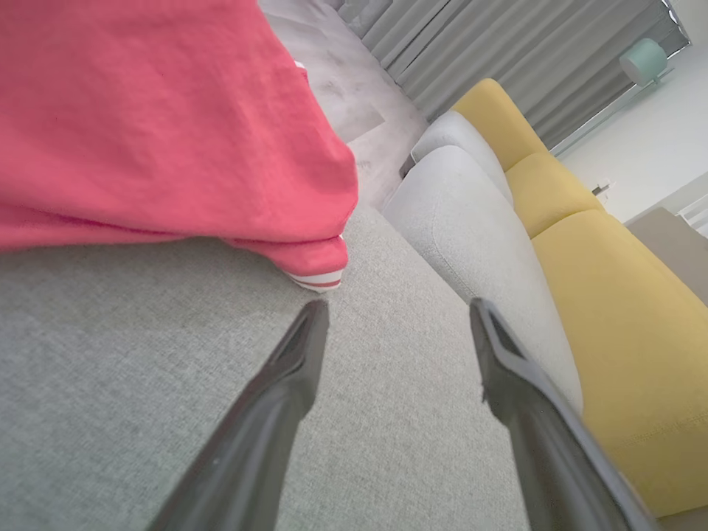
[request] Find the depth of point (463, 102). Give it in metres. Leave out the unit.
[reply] 2.629
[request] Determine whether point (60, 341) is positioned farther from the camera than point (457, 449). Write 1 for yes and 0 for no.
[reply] 0
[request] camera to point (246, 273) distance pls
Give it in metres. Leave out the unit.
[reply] 0.220
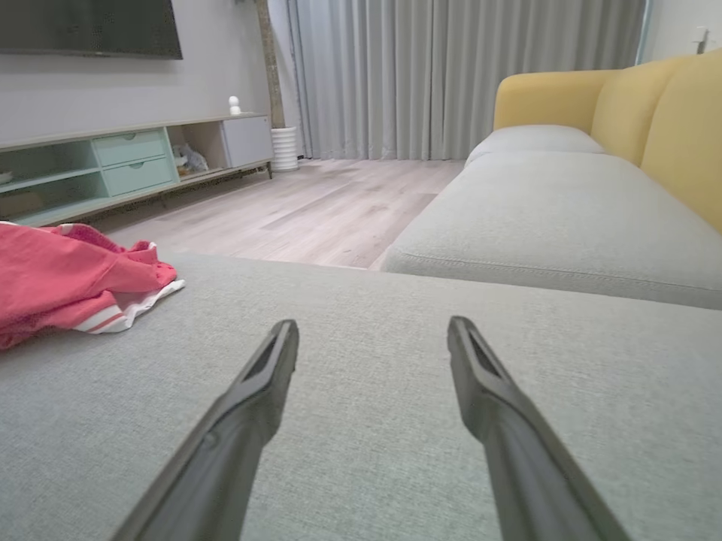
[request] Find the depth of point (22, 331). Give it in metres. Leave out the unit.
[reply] 0.331
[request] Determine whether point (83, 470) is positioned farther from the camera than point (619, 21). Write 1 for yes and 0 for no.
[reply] 0
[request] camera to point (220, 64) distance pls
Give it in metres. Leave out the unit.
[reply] 2.964
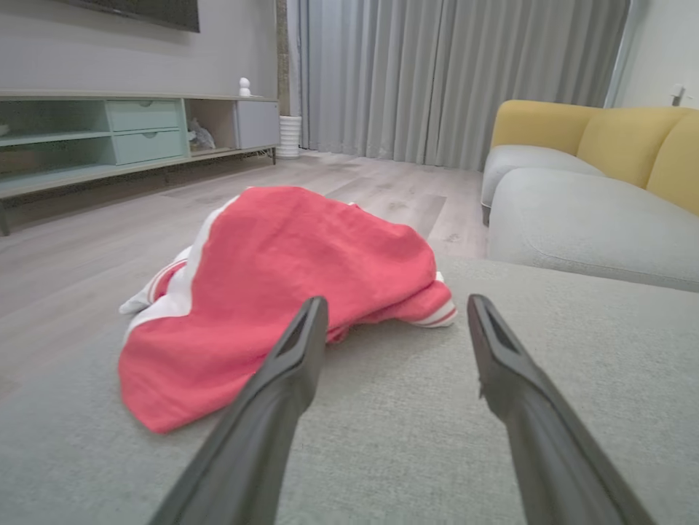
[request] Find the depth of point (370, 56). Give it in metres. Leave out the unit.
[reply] 3.481
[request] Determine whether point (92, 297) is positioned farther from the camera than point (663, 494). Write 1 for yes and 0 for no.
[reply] 1
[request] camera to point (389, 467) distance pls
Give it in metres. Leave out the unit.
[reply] 0.193
